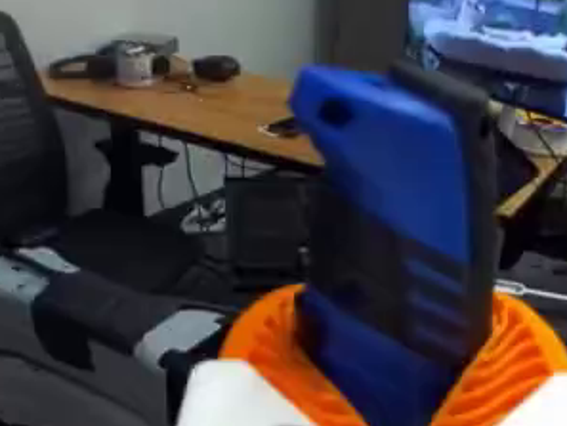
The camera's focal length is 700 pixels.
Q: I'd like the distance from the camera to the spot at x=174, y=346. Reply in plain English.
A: Measured from the camera, the spot at x=174, y=346 is 0.40 m away.
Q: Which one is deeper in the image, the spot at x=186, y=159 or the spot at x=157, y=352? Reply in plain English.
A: As for the spot at x=157, y=352 and the spot at x=186, y=159, the farther away is the spot at x=186, y=159.
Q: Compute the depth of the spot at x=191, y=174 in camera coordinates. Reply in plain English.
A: In this image, the depth of the spot at x=191, y=174 is roughly 2.78 m.
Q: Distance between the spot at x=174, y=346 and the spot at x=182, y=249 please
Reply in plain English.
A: Measured in 3D, the distance from the spot at x=174, y=346 to the spot at x=182, y=249 is 1.34 m.
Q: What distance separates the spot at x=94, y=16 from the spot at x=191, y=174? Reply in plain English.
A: Straight-line distance, the spot at x=94, y=16 to the spot at x=191, y=174: 0.73 m.
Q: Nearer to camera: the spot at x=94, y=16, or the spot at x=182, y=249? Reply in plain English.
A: Weighing the spot at x=94, y=16 against the spot at x=182, y=249 for camera distance, the nearer is the spot at x=182, y=249.
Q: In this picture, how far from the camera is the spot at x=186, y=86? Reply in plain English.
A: The distance from the camera to the spot at x=186, y=86 is 1.98 m.
